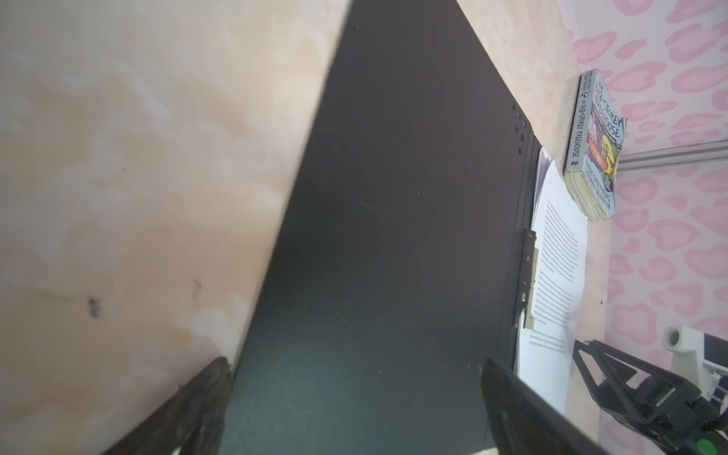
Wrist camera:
Compare the depth of point 313,312 and point 537,366. Which is farther? Answer: point 537,366
Need the farther of point 532,25 and point 67,221 from the camera. Answer: point 532,25
Which lies at a shorter distance from the camera: point 79,278 or point 499,218? Answer: point 79,278
Give the depth of point 68,403 relative to the camera. I need it in cm. Leave out the unit. Answer: 6.9
Distance of point 532,25 relative to point 67,221 in cm? Leave out the unit. Answer: 41.5
Compute the norm of the vector from point 68,403 to point 313,312. I need it in cm. Leave out the unit. Answer: 7.4
